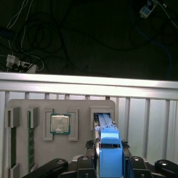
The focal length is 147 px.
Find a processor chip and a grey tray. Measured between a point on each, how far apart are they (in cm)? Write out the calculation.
Processor chip: at (59, 124), depth ≈ 26.5 cm
Grey tray: at (82, 106), depth ≈ 27.8 cm
Difference in the image plane ≈ 5.1 cm
Depth difference = 27.8 - 26.5 = 1.3 cm
Straight-line distance = √(difference in the image plane² + depth difference²) = √(5.1² + 1.3²) = 5.3 cm
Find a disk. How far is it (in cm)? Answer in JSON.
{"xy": [111, 158], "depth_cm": 12.9}
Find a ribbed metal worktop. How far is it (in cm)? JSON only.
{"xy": [161, 122], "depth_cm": 28.6}
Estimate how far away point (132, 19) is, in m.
1.099
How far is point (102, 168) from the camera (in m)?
0.127
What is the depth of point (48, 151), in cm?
27.8
